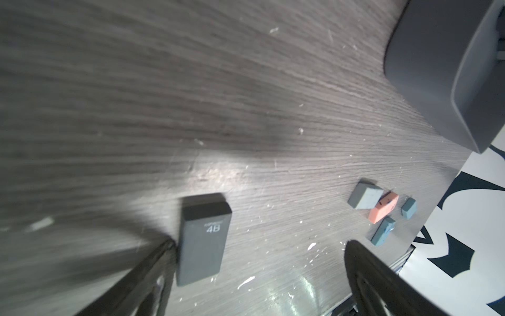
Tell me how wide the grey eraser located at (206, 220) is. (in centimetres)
Roughly 2.5 centimetres
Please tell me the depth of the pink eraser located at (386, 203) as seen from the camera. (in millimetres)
Roughly 228 millimetres
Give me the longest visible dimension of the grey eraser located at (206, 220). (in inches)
Roughly 1.7 inches
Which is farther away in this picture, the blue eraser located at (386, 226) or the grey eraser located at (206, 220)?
The blue eraser
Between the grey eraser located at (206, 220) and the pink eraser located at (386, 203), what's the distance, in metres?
Roughly 0.240 metres
